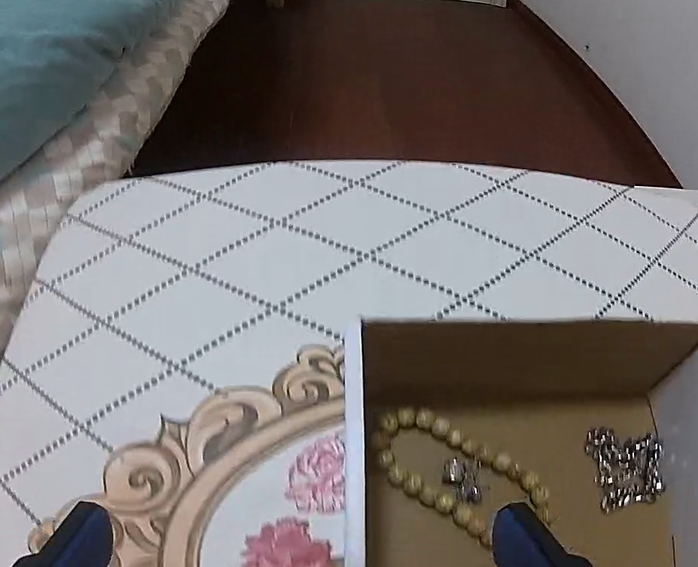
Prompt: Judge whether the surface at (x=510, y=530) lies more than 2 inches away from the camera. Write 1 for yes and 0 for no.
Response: 1

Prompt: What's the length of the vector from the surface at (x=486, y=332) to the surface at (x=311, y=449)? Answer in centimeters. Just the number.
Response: 9.7

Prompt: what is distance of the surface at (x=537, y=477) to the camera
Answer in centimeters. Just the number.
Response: 18.7

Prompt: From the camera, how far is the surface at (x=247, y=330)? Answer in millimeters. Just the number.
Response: 243

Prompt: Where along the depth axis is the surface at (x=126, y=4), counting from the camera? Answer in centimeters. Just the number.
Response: 38.9

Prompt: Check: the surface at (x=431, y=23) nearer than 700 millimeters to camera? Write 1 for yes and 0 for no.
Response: 0

